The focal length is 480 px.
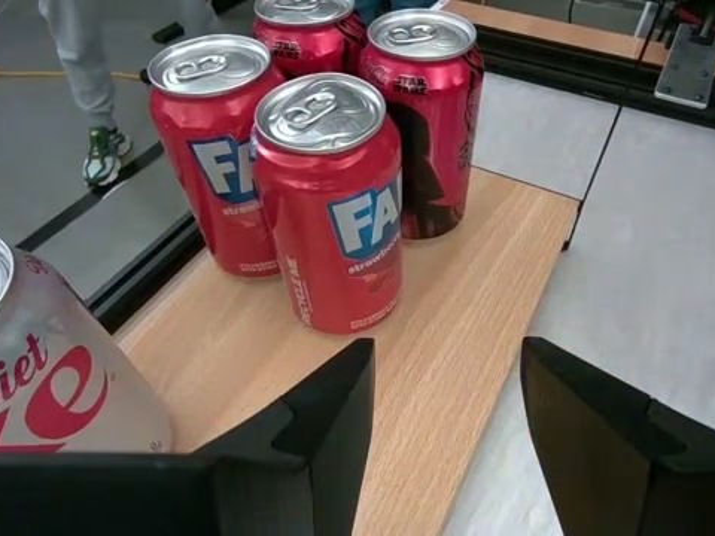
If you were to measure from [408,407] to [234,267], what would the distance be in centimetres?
12.6

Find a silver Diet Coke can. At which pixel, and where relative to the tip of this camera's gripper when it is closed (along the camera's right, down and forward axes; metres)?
[9, 371], offset (-0.115, 0.008, 0.032)

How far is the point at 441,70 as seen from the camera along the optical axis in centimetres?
22.4

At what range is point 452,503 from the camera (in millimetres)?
207

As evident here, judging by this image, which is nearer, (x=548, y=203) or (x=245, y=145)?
(x=245, y=145)

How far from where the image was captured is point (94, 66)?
1628mm

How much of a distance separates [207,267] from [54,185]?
1.851 metres

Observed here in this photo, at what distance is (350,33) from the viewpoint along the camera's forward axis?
0.838 feet

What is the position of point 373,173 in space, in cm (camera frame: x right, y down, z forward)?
(0.6, -3.7, 18.8)

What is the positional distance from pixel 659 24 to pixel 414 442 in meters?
0.637

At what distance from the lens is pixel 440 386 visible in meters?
0.242

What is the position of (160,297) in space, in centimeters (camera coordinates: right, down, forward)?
(-13.6, 2.0, 34.7)

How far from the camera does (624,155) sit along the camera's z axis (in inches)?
16.71

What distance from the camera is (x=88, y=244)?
1.627m

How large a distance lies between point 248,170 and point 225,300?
0.088 m

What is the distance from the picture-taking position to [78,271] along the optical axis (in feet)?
5.104

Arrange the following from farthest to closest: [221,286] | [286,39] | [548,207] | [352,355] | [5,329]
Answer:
[548,207] → [221,286] → [286,39] → [5,329] → [352,355]

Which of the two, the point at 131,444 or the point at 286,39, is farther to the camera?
the point at 286,39
